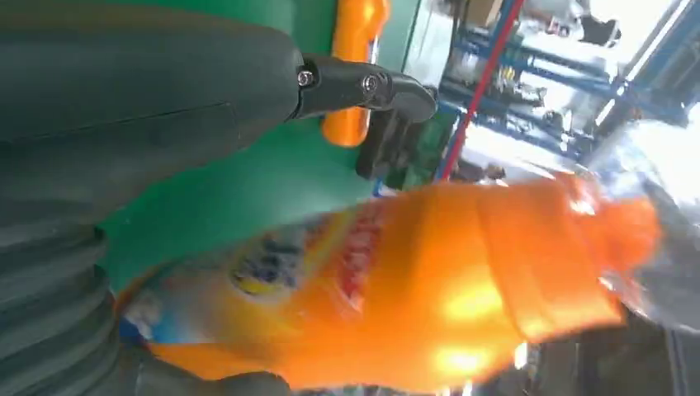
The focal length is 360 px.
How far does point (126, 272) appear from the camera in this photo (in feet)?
1.161
